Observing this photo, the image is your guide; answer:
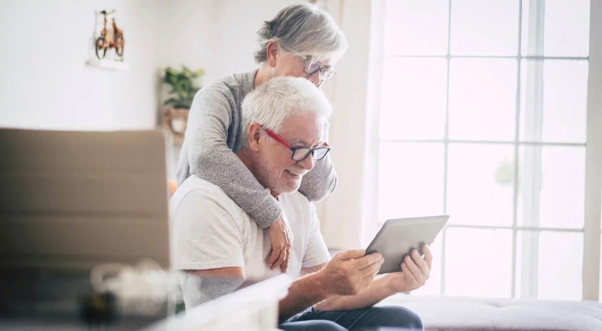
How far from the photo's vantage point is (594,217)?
3.95 metres

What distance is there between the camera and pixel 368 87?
403 cm

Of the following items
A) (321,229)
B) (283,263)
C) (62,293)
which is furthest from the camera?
(321,229)

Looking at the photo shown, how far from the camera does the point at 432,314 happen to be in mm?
2375

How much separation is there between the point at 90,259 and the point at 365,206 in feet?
9.82

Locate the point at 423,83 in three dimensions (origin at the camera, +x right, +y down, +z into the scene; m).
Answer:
(0.83, -0.56, 4.23)

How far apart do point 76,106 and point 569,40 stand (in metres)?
3.11

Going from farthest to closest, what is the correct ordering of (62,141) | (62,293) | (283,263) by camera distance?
(283,263) > (62,141) > (62,293)

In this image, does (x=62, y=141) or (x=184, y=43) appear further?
(x=184, y=43)

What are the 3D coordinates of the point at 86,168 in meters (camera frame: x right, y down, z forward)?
(-0.44, 0.01, 1.28)

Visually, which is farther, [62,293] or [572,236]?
[572,236]

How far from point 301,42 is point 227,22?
7.43ft

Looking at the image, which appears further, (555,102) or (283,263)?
(555,102)

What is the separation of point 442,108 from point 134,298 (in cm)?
352

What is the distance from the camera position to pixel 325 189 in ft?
6.70

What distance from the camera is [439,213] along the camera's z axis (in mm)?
4195

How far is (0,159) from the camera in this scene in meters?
1.36

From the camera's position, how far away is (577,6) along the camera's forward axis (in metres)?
4.09

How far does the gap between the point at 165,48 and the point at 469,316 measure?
9.13 ft

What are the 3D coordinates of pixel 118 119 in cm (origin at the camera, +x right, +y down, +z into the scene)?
(-110, -28, 373)

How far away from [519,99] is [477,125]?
1.05ft

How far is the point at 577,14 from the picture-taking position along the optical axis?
13.4ft

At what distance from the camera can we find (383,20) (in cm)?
411
